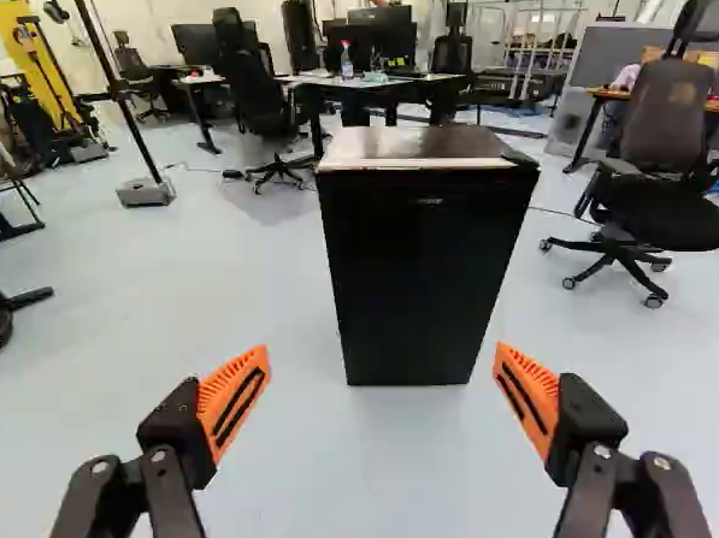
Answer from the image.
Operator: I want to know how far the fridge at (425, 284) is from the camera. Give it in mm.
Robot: The depth is 770 millimetres.
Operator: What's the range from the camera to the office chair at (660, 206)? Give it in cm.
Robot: Close to 120.0 centimetres.
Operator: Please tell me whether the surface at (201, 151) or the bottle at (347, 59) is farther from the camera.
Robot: The surface at (201, 151) is more distant.
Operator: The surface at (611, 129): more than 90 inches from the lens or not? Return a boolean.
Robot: True
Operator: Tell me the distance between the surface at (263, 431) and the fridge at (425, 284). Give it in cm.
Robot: Looks like 74.7 centimetres.
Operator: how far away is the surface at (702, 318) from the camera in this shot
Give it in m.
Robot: About 1.238 metres from the camera.
